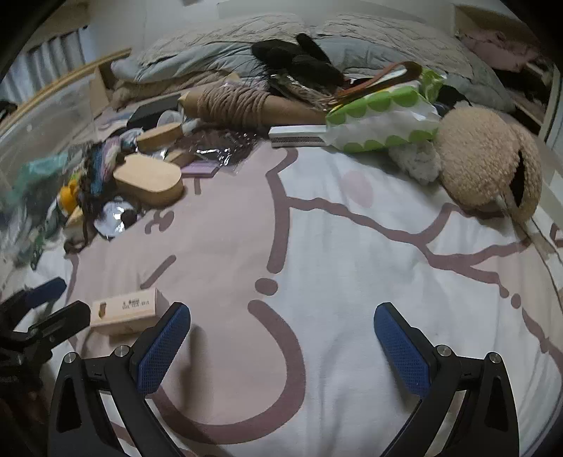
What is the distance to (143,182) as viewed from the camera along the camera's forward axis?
0.17 m

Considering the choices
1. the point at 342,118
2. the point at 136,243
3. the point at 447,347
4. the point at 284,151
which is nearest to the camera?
the point at 447,347

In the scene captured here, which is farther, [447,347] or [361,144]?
[361,144]

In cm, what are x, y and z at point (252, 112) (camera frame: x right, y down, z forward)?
(-3.7, -15.1, 21.9)

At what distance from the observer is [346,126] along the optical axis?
0.19m

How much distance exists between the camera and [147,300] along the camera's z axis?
10.6 cm

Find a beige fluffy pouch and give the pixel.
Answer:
(488, 162)

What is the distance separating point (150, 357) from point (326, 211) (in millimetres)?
145

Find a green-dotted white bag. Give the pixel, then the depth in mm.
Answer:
[379, 120], 162 mm

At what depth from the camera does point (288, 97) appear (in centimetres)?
21.7

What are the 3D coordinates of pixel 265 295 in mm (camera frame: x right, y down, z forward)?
(-11, 33, 128)

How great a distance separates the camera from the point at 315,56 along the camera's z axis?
22.3cm

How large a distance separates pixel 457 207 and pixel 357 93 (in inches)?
5.82

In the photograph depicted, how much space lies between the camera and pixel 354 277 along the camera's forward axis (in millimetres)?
127

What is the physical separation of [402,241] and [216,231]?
0.14 meters

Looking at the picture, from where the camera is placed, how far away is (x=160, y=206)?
0.613 feet

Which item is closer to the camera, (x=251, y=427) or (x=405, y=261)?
(x=251, y=427)

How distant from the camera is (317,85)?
20.6cm

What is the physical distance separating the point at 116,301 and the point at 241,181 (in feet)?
0.49

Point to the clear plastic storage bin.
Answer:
(49,116)
